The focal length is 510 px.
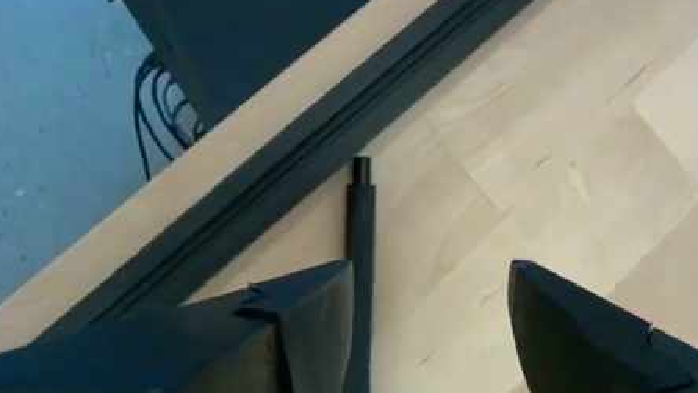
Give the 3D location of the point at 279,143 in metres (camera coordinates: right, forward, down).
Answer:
(-0.021, 0.158, -0.016)

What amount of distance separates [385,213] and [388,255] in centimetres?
1.5

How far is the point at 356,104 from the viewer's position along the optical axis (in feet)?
0.55

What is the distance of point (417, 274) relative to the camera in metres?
0.18

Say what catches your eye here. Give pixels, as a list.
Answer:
- pen (357,268)

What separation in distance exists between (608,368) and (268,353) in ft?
0.15

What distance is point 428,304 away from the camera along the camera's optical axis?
6.93 inches

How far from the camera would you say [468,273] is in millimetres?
178

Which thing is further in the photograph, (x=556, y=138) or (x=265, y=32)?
(x=265, y=32)

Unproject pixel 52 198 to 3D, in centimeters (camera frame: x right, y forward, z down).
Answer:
(-55.8, 97.1, 0.3)

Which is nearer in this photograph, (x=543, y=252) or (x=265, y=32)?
(x=543, y=252)

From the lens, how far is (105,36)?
3.254 feet

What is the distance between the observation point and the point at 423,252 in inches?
6.96

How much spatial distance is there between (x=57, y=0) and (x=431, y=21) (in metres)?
1.06

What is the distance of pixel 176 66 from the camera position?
0.51 m

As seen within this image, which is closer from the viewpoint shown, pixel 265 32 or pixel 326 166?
pixel 326 166

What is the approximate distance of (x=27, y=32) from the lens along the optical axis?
0.98 m

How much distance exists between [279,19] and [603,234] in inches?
15.70
